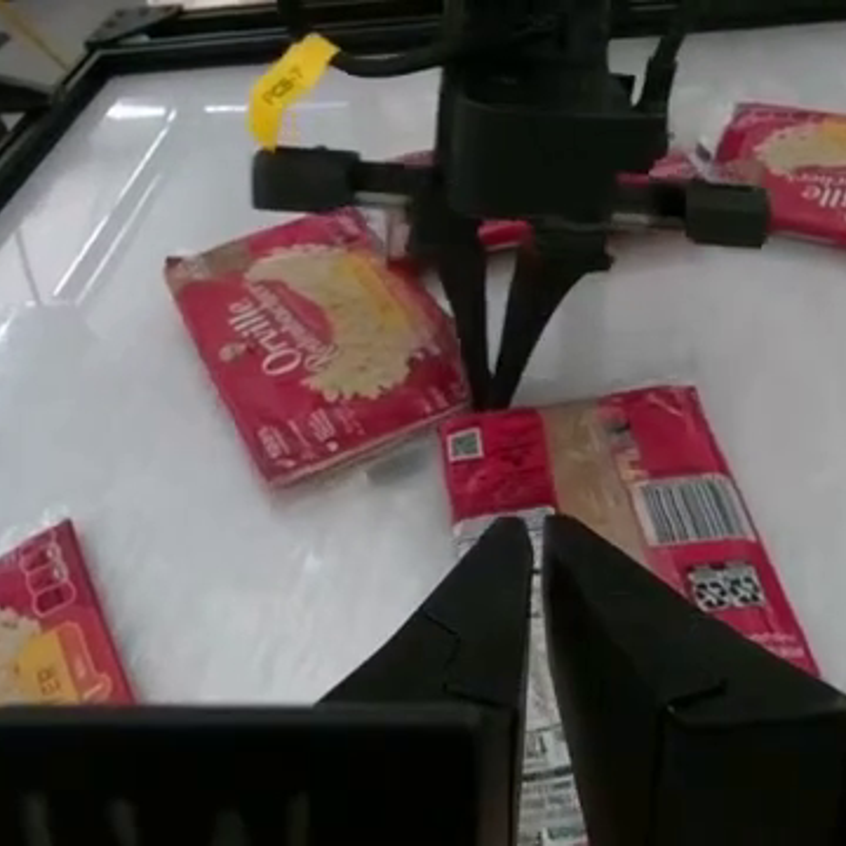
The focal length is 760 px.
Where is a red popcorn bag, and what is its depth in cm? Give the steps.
Position in the image: (323, 337)
Opposite edges: (213, 383), (419, 284)
Apparent size = sqrt((419 - 213)^2 + (383 - 284)^2) = 229 px
True size: about 10.2 cm
Depth = focal length * true size / apparent size = 760 * 10.2 / 229 = 33.9 cm
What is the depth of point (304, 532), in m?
0.296
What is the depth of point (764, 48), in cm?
50.0
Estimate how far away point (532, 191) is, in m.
0.229
